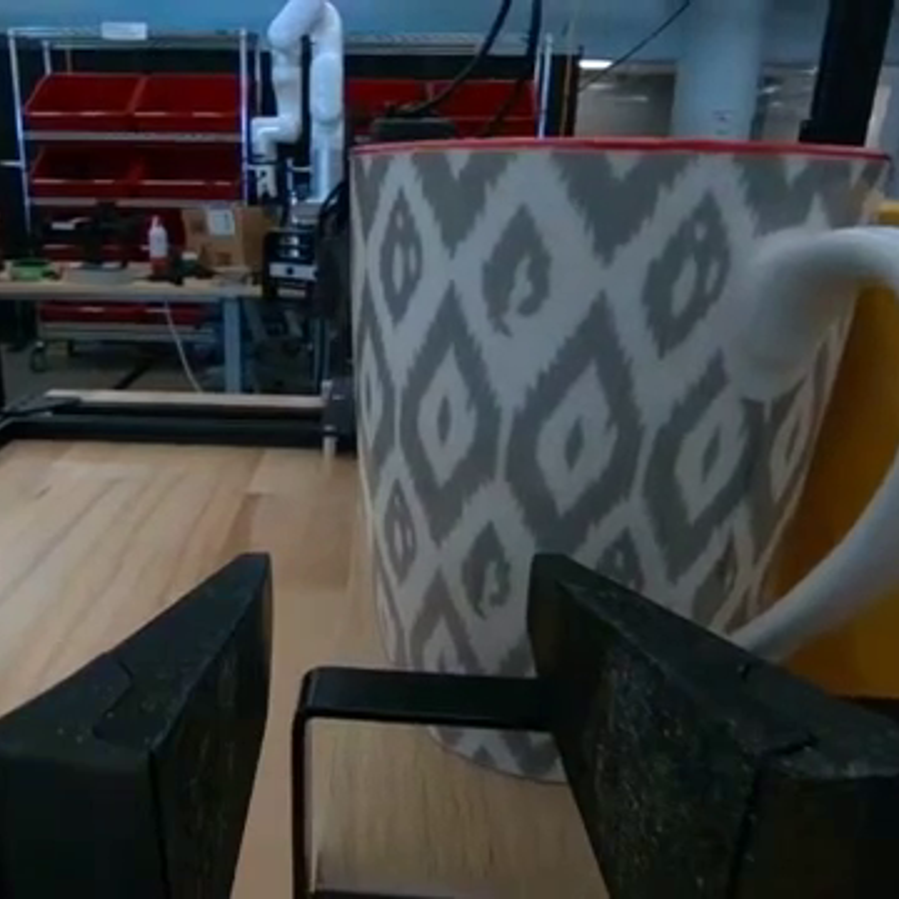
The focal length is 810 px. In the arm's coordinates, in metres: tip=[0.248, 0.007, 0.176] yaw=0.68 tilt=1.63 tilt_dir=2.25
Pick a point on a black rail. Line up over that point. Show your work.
Black rail: at (385, 692)
Going straight down, the gripper lands: below the picture
Gap right in the picture: about -0.002 m
Gap up in the picture: about 0.010 m
Picture right, in the arm's axes = (cos(yaw), sin(yaw)) = (cos(0.68), sin(0.68)) = (0.778, 0.629)
Picture up, in the arm's axes = (-sin(yaw), cos(yaw)) = (-0.629, 0.778)
Move = gap right * picture right + gap up * picture up = -0.002 * (0.778, 0.629) + 0.010 * (-0.629, 0.778) = (-0.008, 0.007) m
Target = tip + move = (0.248, 0.007) + (-0.008, 0.007) = (0.240, 0.014) m
Distance to move = sqrt((-0.008)^2 + 0.007^2) = 0.011 m
Lined up before the move (within 0.02 m)? 0.011 < 0.02, so yes
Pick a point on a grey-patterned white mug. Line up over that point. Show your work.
Grey-patterned white mug: at (585, 398)
Going straight down, the gripper lands: below the picture
Gap right in the picture: about 0.030 m
Gap up in the picture: about 0.029 m
Picture right, in the arm's axes = (cos(yaw), sin(yaw)) = (cos(0.68), sin(0.68)) = (0.778, 0.629)
Picture up, in the arm's axes = (-sin(yaw), cos(yaw)) = (-0.629, 0.778)
Move = gap right * picture right + gap up * picture up = 0.030 * (0.778, 0.629) + 0.029 * (-0.629, 0.778) = (0.005, 0.041) m
Target = tip + move = (0.248, 0.007) + (0.005, 0.041) = (0.253, 0.048) m
Distance to move = sqrt(0.005^2 + 0.041^2) = 0.041 m
Lined up before the move (within 0.02 m)? 0.041 >= 0.02, so no
